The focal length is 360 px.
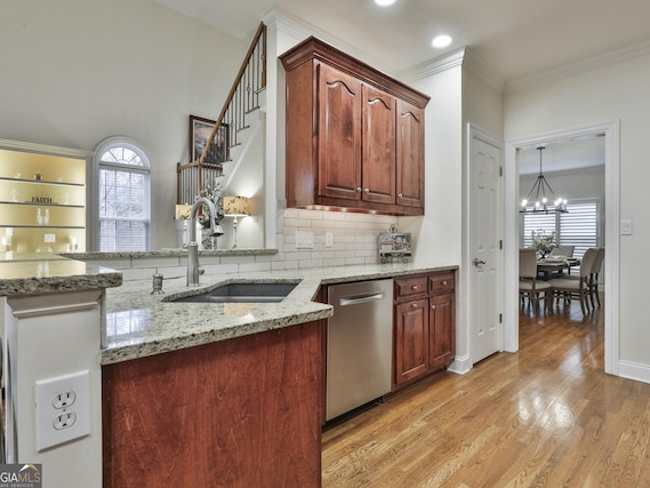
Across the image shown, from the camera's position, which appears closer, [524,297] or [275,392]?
[275,392]

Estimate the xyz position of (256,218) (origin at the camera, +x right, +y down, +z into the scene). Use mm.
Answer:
(-570, -209, 3005)

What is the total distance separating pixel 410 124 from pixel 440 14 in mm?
837

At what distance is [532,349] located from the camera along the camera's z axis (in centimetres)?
362

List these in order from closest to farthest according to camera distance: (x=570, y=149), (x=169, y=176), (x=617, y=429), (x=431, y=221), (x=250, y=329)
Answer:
(x=250, y=329), (x=617, y=429), (x=431, y=221), (x=169, y=176), (x=570, y=149)

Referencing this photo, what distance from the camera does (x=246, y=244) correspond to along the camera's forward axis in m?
3.24

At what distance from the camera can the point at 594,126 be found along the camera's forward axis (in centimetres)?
306

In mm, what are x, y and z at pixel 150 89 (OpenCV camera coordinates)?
(-2452, -2167, 5099)

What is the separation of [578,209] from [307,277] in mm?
8293

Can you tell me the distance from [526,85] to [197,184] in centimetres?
421

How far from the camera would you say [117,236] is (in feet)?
16.3

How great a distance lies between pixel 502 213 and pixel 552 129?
2.89ft

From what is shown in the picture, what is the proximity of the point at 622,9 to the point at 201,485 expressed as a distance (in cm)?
360

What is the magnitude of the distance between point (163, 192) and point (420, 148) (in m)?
3.81

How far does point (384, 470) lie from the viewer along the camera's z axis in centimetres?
176

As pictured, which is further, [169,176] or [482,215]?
[169,176]

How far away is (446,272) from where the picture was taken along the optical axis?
295cm

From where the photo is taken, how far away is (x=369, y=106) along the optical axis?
2773 mm

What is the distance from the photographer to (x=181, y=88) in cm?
537

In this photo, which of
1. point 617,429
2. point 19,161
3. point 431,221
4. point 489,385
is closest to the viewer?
point 617,429

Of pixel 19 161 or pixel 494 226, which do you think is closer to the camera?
pixel 494 226

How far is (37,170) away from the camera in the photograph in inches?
164

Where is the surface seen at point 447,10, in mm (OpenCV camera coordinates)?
(862, -1640, 2495)
